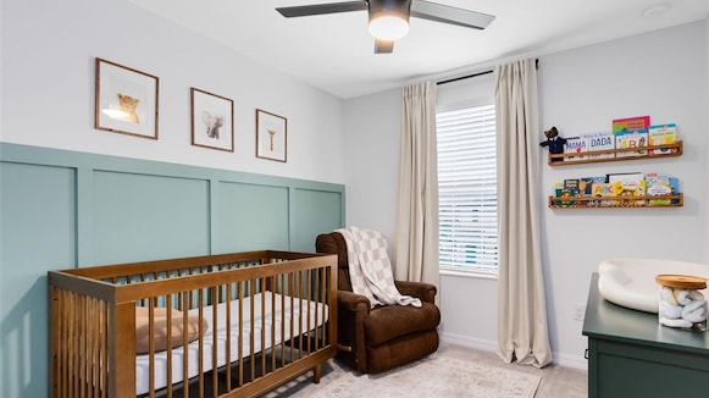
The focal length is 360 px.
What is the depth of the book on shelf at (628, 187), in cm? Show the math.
Edge pixels: (608, 183), (645, 183)
Actual size ~ 26.5 cm
Size in the image = 645 - 608 = 37 px
Distance = focal length * actual size / size in the image = 360 * 26.5 / 37 = 257.8 cm
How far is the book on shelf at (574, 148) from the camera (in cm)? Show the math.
Edge pixels: (574, 136), (574, 159)
Actual size ~ 18.0 cm
Size in the image = 159 - 136 = 23 px
Distance = focal length * actual size / size in the image = 360 * 18.0 / 23 = 281.7 cm
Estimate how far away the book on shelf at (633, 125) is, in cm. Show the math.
Edge pixels: (611, 126), (650, 121)
Actual size ~ 28.2 cm
Size in the image = sqrt((650 - 611)**2 + (126 - 121)**2) = 39 px
Distance = focal length * actual size / size in the image = 360 * 28.2 / 39 = 260.3 cm
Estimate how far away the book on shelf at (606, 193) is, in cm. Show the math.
Edge pixels: (591, 191), (621, 191)
Actual size ~ 21.8 cm
Size in the image = 621 - 591 = 30 px
Distance = focal length * actual size / size in the image = 360 * 21.8 / 30 = 261.6 cm
